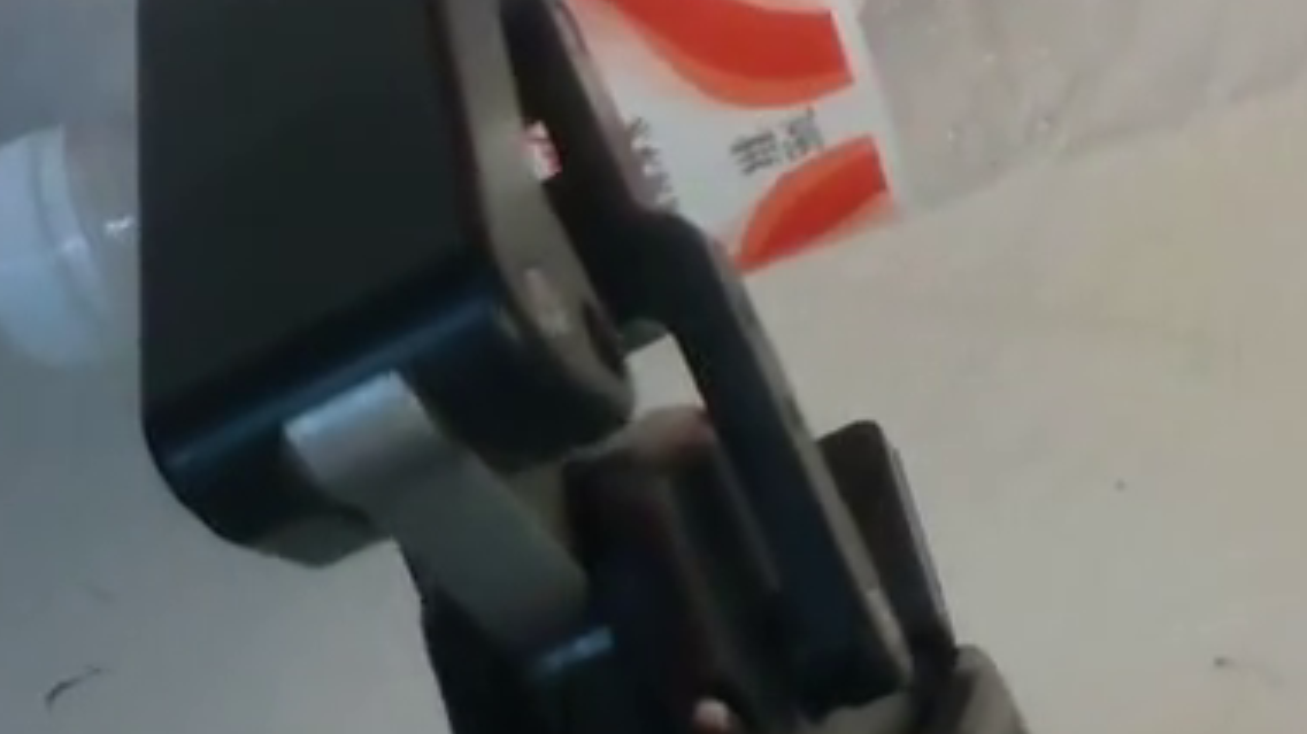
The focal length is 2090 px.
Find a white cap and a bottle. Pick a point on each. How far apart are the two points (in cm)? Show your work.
White cap: at (18, 215), depth ≈ 28.1 cm
Bottle: at (853, 32), depth ≈ 24.3 cm
Difference in the image plane ≈ 10.5 cm
Depth difference = 28.1 − 24.3 = 3.8 cm
Straight-line distance = √(difference in the image plane² + depth difference²) = √(10.5² + 3.8²) = 11.2 cm
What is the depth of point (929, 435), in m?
0.369
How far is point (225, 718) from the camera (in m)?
0.411
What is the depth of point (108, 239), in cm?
27.9
